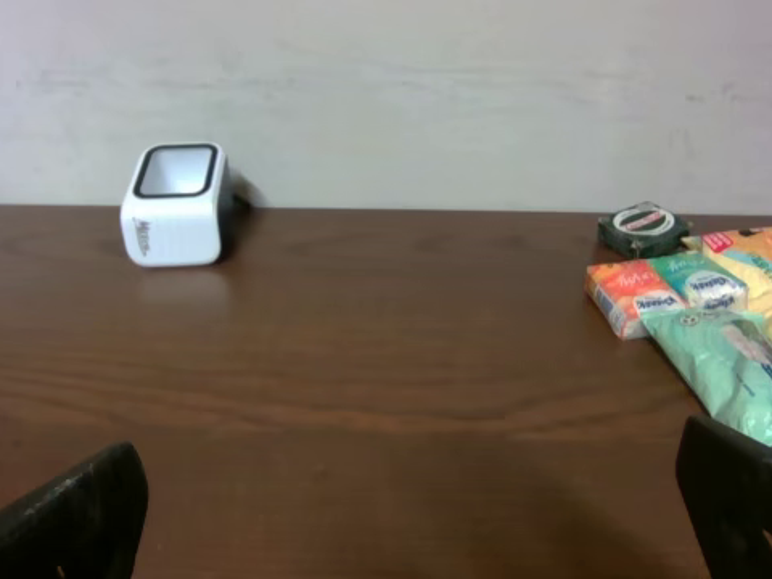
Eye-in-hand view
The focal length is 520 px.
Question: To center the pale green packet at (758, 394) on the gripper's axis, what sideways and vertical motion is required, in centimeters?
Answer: right: 21.0 centimeters / down: 11.1 centimeters

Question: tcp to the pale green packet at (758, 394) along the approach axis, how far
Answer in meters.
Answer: 0.179 meters

